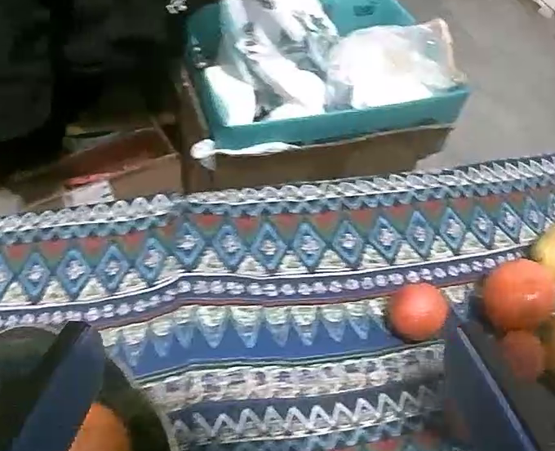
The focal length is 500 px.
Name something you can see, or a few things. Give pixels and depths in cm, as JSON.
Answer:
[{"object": "orange", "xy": [99, 448], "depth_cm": 27.1}]

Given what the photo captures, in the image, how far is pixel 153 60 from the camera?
63.5 centimetres

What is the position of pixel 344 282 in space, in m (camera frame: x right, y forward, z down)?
(0.055, 0.414, 0.048)

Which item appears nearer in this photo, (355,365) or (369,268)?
(355,365)

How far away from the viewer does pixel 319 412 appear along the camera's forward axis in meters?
0.34

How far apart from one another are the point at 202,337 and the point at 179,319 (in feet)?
0.07

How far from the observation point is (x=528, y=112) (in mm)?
1206

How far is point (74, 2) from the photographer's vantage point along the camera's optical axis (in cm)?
55.9

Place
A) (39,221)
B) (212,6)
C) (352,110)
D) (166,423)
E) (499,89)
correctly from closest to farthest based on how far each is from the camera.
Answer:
(166,423), (39,221), (352,110), (212,6), (499,89)

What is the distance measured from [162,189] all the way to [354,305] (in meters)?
0.46

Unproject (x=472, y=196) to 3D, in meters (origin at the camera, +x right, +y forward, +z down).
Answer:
(0.193, 0.469, -0.027)

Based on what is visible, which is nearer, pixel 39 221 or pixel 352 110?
pixel 39 221

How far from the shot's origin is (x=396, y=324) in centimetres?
37.3

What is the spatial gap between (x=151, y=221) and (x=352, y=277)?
0.582 ft

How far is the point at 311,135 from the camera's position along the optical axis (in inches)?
22.83

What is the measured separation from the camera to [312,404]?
0.34 m

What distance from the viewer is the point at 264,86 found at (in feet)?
2.04

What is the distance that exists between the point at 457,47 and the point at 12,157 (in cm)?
123.9
